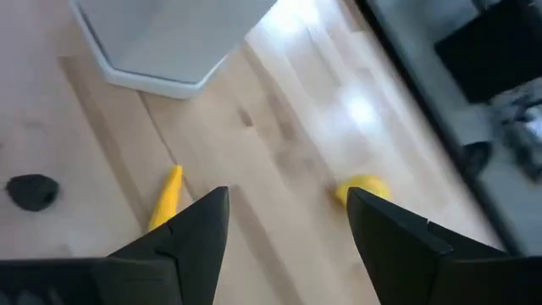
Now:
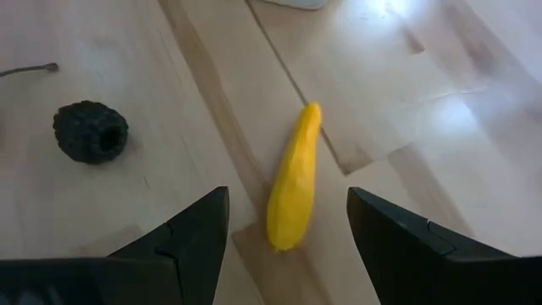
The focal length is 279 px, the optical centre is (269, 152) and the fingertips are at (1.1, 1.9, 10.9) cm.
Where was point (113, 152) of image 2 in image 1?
[50, 203]
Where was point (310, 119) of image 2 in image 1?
[175, 176]
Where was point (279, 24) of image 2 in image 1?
[161, 108]
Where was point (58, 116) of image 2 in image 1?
[11, 183]
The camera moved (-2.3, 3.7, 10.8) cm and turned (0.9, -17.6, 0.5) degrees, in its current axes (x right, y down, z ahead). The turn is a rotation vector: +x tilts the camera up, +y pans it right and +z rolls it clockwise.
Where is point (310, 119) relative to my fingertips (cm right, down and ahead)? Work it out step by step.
In image 1: (175, 176)
Lens distortion: small
Corrected for the turn = (175, 176) rotated by (-0.9, 17.6, -0.5) degrees = (264, 180)
Disparity in y = 180 - 119 = 61 px
Pixels from centre = 180 - 152 = 28 px
Depth = (focal length * move down - pixels from centre * move ahead) / disparity = (279 * 3.7 - 28 * 10.8) / 61 = (1032.3 - 302.4) / 61 = 729.9 / 61 = 12.0 cm
Right of the camera = (x - centre x) * depth / focal length = (310 - 269) * 12.0 / 279 = 1.8 cm
Down from the camera = (y - centre y) * depth / focal length = (119 - 152) * 12.0 / 279 = -1.4 cm
From the fingertips = (right, down, depth) - fingertips = (1.8, -1.4, 12.0) - (1.1, 1.9, 10.9) = (0.7, -3.3, 1.1) cm
Between the fingers? no
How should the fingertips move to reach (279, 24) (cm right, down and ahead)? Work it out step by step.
In image 1: (161, 108)
Lens distortion: small
Corrected for the turn = (161, 108) rotated by (-0.9, 17.6, -0.5) degrees = (251, 116)
Disparity in y = 116 - 24 = 92 px
Pixels from centre = 116 - 152 = -36 px
Depth = (focal length * move down - pixels from centre * move ahead) / disparity = (279 * 3.7 - (-36) * 10.8) / 92 = (1032.3 - (-388.8)) / 92 = 1421.1 / 92 = 15.4 cm
Right of the camera = (x - centre x) * depth / focal length = (279 - 269) * 15.4 / 279 = 0.6 cm
Down from the camera = (y - centre y) * depth / focal length = (24 - 152) * 15.4 / 279 = -7.1 cm
From the fingertips = (right, down, depth) - fingertips = (0.6, -7.1, 15.4) - (1.1, 1.9, 10.9) = (-0.5, -9.0, 4.5) cm
Between the fingers? no
